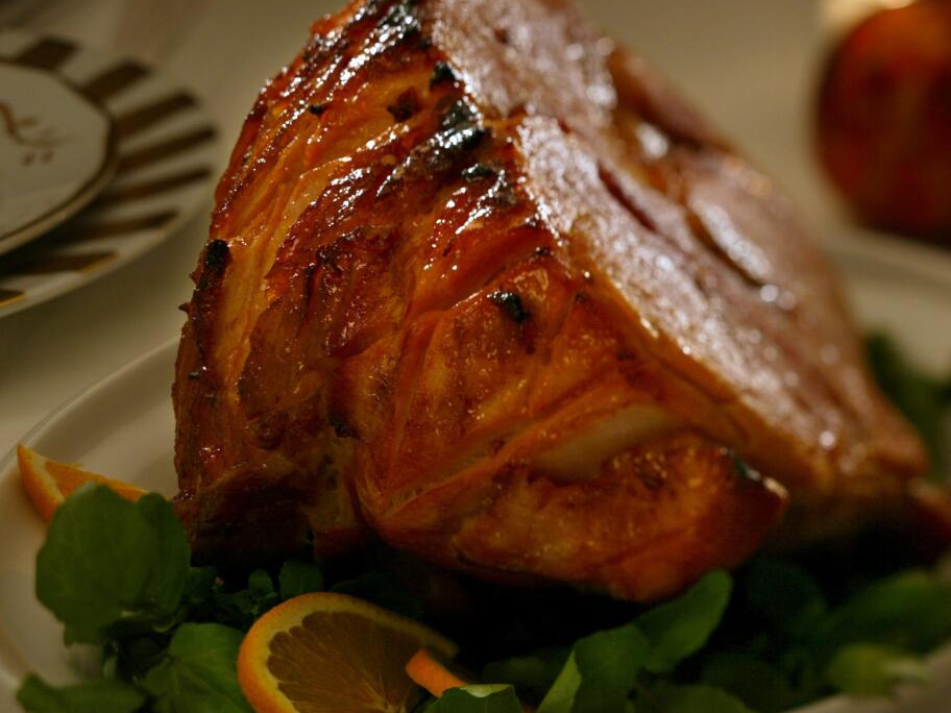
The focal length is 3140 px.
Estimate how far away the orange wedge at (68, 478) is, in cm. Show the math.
Endpoints: (16, 448), (144, 495)
True size: about 2.9 cm
Apparent size = sqrt((144 - 16)^2 + (495 - 448)^2) = 136 px
Depth = focal length * true size / apparent size = 3140 * 2.9 / 136 = 67.0 cm
